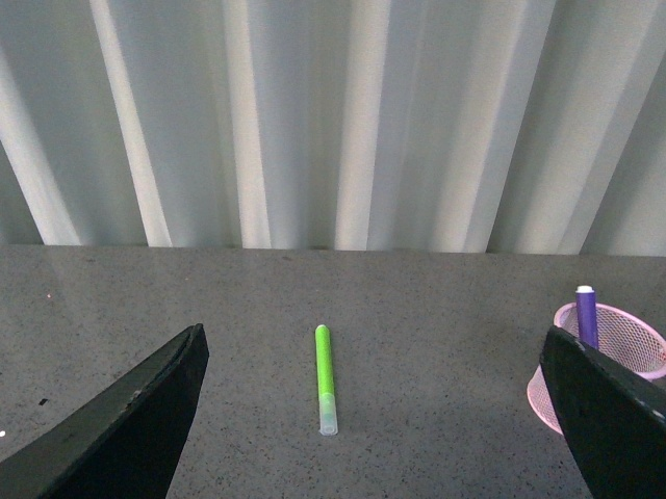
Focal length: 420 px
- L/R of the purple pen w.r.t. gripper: Right.
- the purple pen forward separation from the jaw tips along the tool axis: 23 cm.
